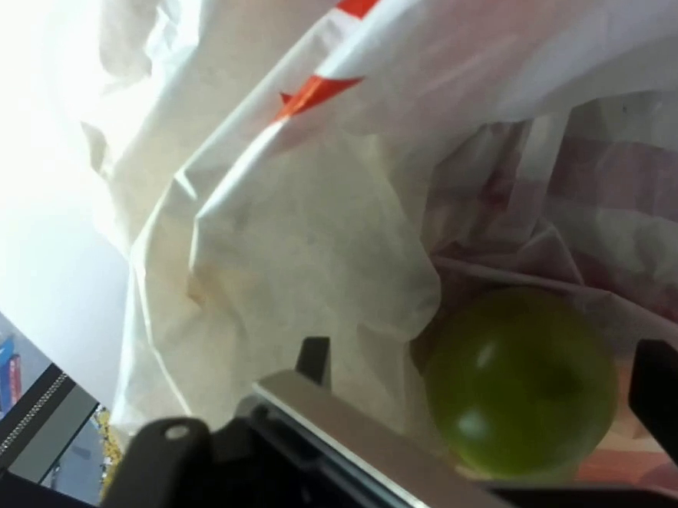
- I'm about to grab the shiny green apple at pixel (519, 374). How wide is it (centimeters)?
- The shiny green apple at pixel (519, 374): about 6.1 cm.
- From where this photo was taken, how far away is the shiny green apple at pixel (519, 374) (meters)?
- About 0.174 m from the camera.
